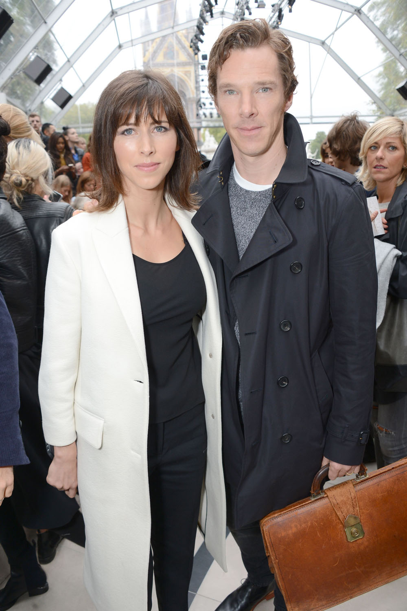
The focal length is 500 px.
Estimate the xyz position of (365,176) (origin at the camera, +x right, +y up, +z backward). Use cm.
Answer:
(82, 66, -253)

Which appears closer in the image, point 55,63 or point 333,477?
point 333,477

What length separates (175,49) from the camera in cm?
1441

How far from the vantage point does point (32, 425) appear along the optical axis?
220cm

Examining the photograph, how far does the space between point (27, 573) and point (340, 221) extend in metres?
1.90

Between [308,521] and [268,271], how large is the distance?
0.73 meters

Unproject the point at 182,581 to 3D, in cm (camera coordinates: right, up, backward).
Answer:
(-7, -92, -167)

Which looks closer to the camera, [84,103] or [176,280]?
[176,280]

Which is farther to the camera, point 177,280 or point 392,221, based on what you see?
point 392,221

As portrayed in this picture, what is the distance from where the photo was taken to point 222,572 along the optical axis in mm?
2201

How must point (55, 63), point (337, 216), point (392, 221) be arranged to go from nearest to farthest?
point (337, 216), point (392, 221), point (55, 63)

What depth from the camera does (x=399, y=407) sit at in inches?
90.0

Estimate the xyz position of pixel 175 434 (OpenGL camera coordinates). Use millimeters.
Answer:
(-87, -395, -1525)

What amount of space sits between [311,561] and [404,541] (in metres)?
0.30

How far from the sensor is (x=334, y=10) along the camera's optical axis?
472 inches

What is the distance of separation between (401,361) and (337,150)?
1.50m

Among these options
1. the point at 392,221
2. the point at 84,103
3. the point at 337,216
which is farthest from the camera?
the point at 84,103

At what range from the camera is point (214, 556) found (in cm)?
175

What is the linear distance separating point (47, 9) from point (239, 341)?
1000cm

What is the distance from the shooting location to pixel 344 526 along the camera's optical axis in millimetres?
1453

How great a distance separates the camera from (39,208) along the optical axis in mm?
2365

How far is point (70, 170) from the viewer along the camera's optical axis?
6.29 m

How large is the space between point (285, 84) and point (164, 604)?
1.72m
